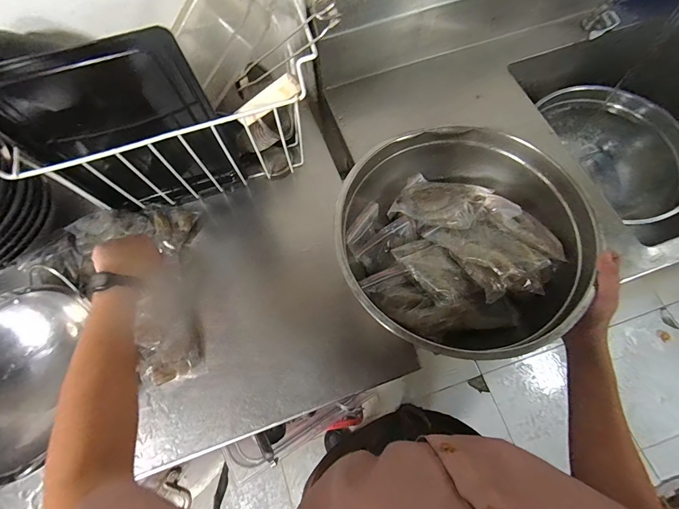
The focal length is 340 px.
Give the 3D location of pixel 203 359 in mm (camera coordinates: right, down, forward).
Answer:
(-211, 163, 534)

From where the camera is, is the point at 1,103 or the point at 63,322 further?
the point at 63,322

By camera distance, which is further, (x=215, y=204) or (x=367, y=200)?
(x=215, y=204)

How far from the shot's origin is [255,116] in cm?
51.8

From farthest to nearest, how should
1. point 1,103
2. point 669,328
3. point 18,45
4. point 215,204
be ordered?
1. point 669,328
2. point 215,204
3. point 18,45
4. point 1,103

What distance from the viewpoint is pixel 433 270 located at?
0.468 meters

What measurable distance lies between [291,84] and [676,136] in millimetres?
908

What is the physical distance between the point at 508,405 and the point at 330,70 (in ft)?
4.236

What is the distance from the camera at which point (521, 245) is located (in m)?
0.458

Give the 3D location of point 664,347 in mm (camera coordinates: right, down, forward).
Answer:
(1321, 378, 1395)

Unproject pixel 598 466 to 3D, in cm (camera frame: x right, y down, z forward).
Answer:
(30.0, 24.6, 39.8)

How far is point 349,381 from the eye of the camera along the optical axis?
0.526 metres

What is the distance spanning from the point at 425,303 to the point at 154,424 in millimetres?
430

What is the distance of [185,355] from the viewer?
20.40 inches

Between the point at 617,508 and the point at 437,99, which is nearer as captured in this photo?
the point at 617,508

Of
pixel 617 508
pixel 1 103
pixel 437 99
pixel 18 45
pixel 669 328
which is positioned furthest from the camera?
pixel 669 328

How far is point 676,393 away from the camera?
1.337 metres

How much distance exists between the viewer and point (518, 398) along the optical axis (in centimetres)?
129.2

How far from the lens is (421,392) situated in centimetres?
134.7

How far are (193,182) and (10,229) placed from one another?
0.289 metres

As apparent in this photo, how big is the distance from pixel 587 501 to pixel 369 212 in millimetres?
402

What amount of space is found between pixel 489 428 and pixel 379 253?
1.120m

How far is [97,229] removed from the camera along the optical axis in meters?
0.573
